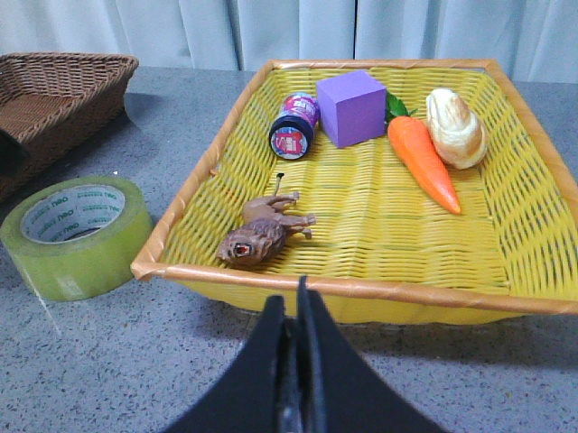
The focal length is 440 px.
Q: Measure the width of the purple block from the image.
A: roughly 7.7 centimetres
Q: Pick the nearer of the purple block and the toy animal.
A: the toy animal
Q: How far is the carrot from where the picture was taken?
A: roughly 42.8 centimetres
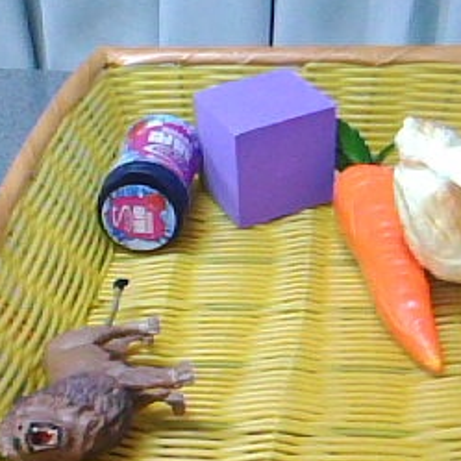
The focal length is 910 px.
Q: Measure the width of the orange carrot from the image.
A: roughly 2.7 centimetres
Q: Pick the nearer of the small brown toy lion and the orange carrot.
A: the small brown toy lion
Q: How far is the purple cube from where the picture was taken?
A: roughly 48.0 centimetres
